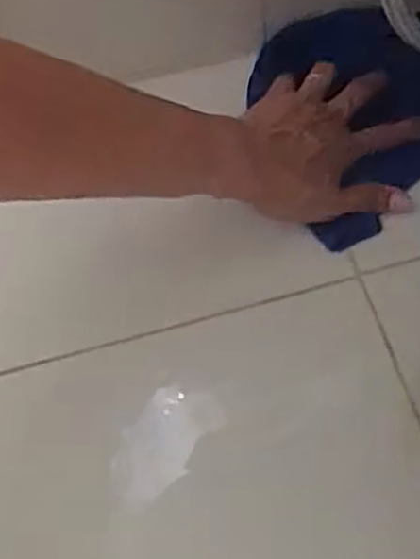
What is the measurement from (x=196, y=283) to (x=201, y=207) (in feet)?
0.16

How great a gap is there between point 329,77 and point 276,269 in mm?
134

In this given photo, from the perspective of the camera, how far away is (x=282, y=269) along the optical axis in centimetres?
47.7

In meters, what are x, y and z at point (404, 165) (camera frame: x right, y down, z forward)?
(0.130, -0.076, 0.494)

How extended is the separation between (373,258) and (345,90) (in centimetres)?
11.5

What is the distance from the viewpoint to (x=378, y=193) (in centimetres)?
48.1

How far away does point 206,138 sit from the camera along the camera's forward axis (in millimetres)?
401

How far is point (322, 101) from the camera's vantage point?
1.591 feet

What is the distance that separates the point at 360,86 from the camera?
0.50 metres

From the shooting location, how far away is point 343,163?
47.6 centimetres

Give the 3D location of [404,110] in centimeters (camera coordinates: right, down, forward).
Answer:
(13.4, -11.7, 50.9)

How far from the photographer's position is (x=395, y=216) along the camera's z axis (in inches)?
19.05

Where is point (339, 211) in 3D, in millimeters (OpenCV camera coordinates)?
(82, -44, 473)

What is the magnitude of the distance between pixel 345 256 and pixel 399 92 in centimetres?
12.8

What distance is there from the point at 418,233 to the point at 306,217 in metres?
0.07

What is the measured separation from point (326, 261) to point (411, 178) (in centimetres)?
8.4

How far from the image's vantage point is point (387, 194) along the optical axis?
0.48 m

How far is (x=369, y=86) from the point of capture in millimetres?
504
